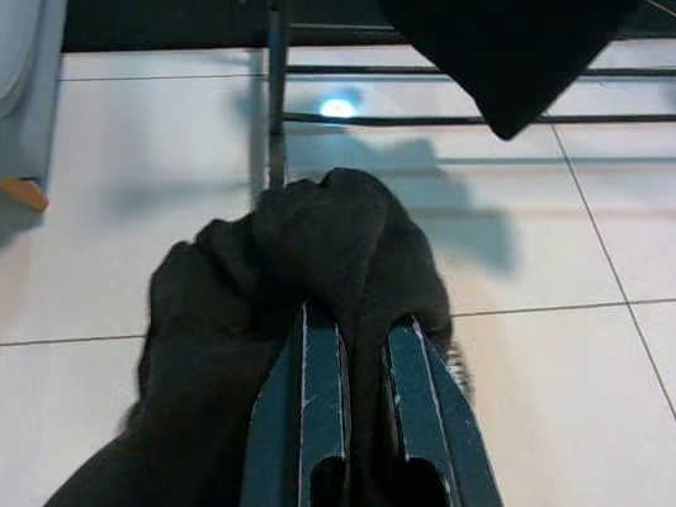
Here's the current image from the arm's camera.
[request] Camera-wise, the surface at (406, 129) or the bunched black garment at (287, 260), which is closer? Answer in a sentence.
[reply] I'd say the bunched black garment at (287, 260).
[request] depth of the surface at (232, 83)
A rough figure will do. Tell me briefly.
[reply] 105 cm, roughly.
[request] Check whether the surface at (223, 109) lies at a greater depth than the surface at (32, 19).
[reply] yes
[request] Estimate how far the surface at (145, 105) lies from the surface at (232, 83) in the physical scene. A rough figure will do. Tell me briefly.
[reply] Around 18 cm, point to point.
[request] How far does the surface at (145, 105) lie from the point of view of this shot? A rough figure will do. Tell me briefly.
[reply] 99 cm or so.
